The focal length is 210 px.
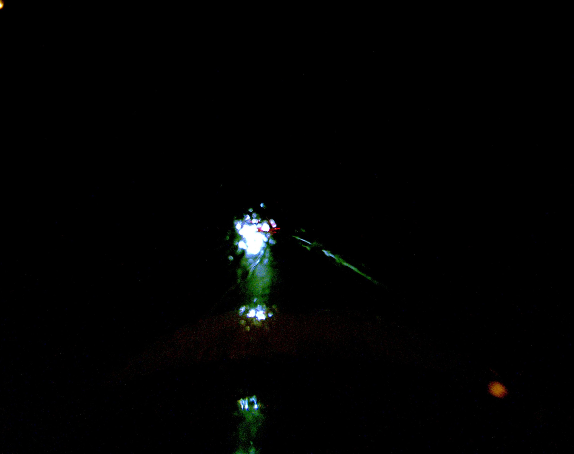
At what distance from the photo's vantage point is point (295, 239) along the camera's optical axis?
91.7 ft

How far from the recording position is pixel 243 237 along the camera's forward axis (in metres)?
32.7

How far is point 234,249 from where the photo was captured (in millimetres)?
15170

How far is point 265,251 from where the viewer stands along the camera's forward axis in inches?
550

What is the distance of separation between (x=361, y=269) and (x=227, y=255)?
7676 millimetres

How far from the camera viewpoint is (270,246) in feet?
58.5

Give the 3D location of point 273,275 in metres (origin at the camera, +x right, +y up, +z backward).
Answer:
(-0.59, -1.64, -7.17)

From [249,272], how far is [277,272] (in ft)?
3.43

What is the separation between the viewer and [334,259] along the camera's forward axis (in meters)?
10.3

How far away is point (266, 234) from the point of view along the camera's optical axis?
49.7m

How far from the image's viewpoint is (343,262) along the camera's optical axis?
8.99 metres

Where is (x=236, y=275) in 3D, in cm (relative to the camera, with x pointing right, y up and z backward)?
(-174, -158, -688)

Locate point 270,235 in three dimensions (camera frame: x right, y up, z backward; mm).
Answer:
(-4726, -2110, -49656)

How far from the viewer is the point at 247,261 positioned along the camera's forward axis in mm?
10211
